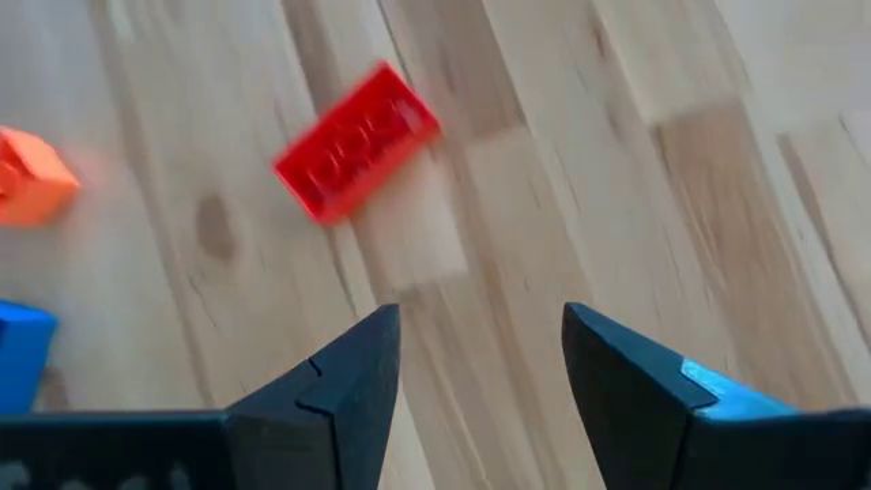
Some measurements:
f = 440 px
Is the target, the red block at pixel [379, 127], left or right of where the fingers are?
Pretty sure it's left.

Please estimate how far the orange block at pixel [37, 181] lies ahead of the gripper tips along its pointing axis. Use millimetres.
Close to 101 mm.

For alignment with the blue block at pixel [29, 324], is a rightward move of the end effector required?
nope

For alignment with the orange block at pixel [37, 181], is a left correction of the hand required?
yep

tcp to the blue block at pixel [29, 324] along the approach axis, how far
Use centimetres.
7.9 cm more.

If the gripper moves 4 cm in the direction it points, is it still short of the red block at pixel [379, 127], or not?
yep

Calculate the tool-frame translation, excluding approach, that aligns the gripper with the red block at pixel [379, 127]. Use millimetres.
Go 37 mm to the left and 38 mm up.

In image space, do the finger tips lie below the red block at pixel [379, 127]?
Yep.

